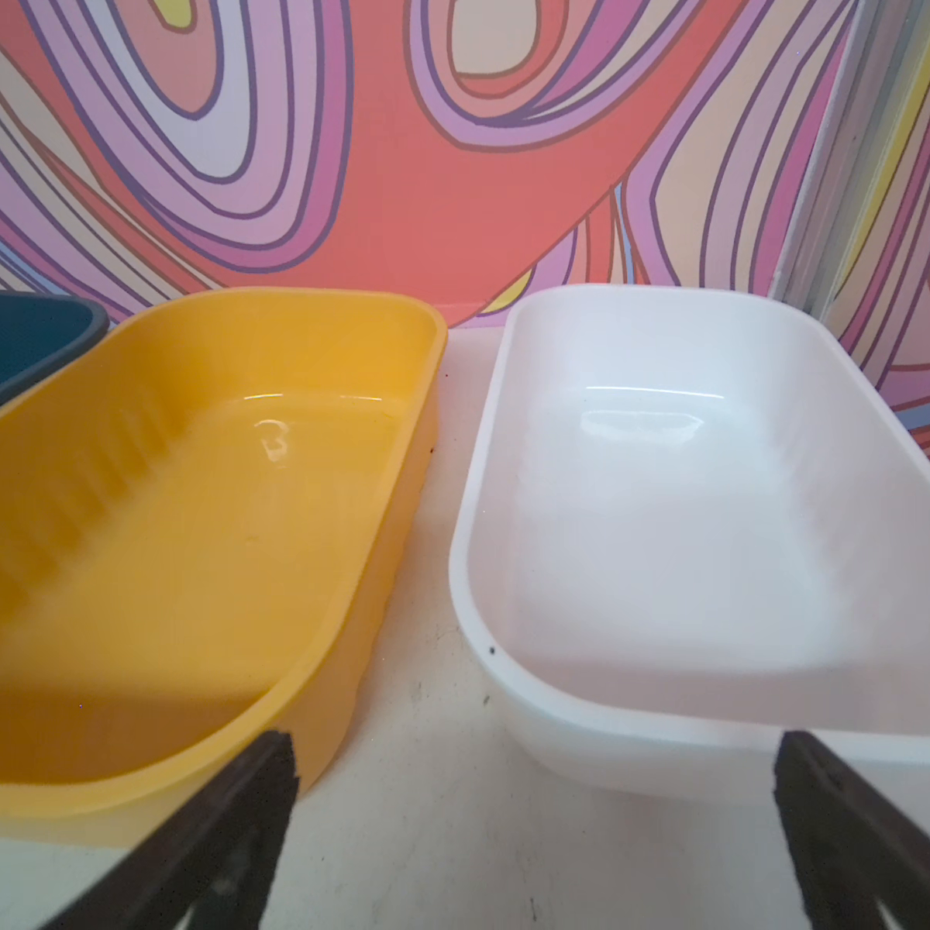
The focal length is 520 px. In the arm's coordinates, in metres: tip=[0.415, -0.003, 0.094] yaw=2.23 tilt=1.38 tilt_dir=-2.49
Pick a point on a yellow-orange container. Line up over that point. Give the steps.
Yellow-orange container: at (134, 522)
Going straight down, the gripper lands at: (518, 909)
Gap right in the picture ≈ -0.179 m
Gap up in the picture ≈ 0.135 m
Picture right, in the arm's axes = (cos(yaw), sin(yaw)) = (cos(2.23), sin(2.23)) = (-0.612, 0.790)
Picture up, in the arm's axes = (-sin(yaw), cos(yaw)) = (-0.790, -0.612)
Move = gap right × picture right + gap up × picture up = -0.179 × (-0.612, 0.790) + 0.135 × (-0.790, -0.612) = (0.003, -0.224) m
Goal = tip + move = (0.415, -0.003) + (0.003, -0.224) = (0.418, -0.227) m
Length of the move = √(0.003² + (-0.224)²) = 0.224 m
Already lined up (within 0.02 m)? 0.224 ≥ 0.02, so no
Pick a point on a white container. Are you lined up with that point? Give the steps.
White container: at (740, 522)
Going straight down, the gripper lands at: (518, 909)
Gap right in the picture ≈ 0.108 m
Gap up in the picture ≈ 0.139 m
Picture right, in the arm's axes = (cos(yaw), sin(yaw)) = (cos(2.23), sin(2.23)) = (-0.612, 0.790)
Picture up, in the arm's axes = (-sin(yaw), cos(yaw)) = (-0.790, -0.612)
Move = gap right × picture right + gap up × picture up = 0.108 × (-0.612, 0.790) + 0.139 × (-0.790, -0.612) = (-0.176, 0.000) m
Goal = tip + move = (0.415, -0.003) + (-0.176, 0.000) = (0.239, -0.003) m
Length of the move = √((-0.176)² + 0.000²) = 0.176 m
Lined up (within 0.02 m)? 0.176 ≥ 0.02, so no
